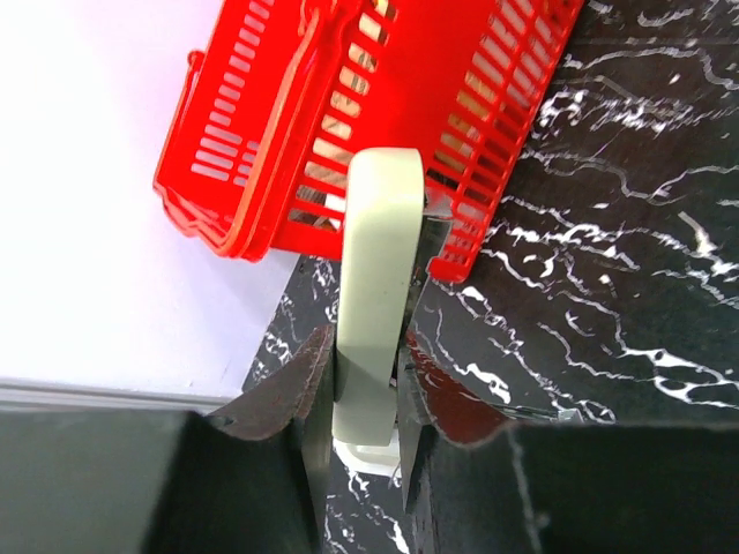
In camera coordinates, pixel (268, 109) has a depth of 53.9 centimeters.
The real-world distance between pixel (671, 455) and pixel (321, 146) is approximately 28.1 centimeters.
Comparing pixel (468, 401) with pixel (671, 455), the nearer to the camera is pixel (671, 455).
